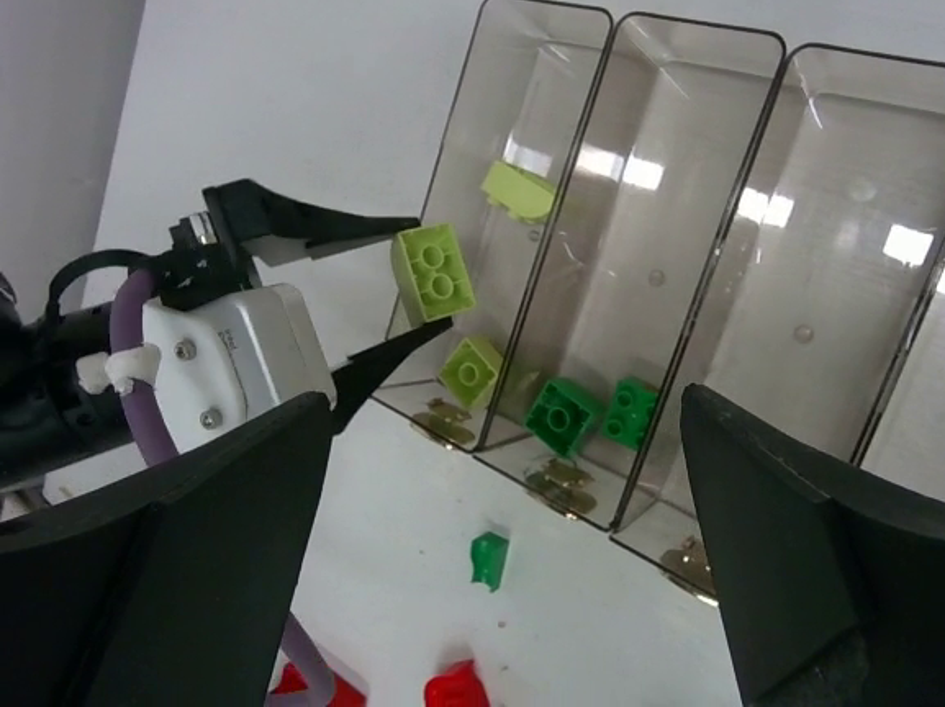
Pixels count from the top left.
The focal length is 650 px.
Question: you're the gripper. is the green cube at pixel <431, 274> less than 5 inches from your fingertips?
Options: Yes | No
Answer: No

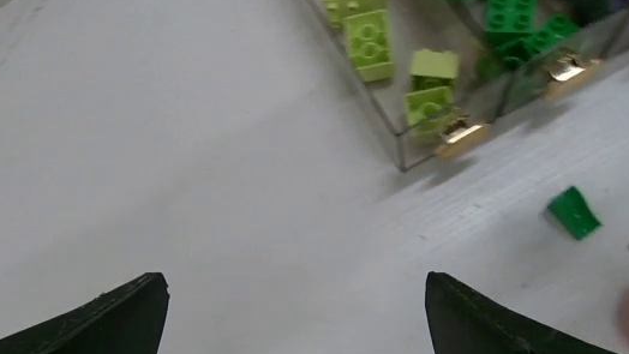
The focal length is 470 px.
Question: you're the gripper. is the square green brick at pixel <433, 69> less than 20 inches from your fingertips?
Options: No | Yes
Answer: Yes

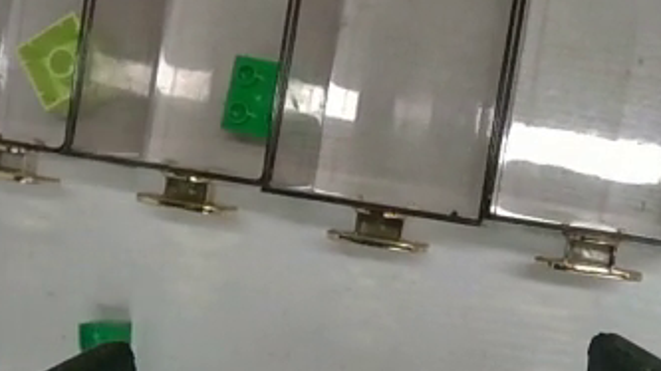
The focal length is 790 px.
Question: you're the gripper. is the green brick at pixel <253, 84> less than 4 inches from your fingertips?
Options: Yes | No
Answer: No

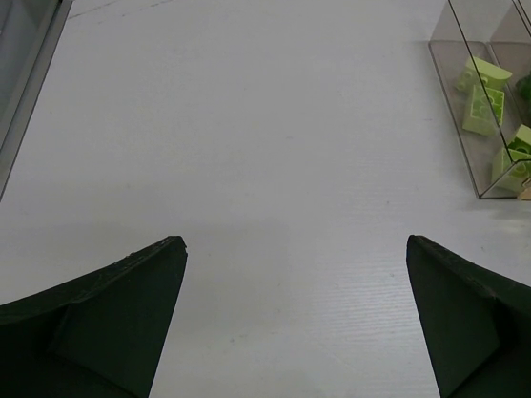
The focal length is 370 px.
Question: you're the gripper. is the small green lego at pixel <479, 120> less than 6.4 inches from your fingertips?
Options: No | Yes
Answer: No

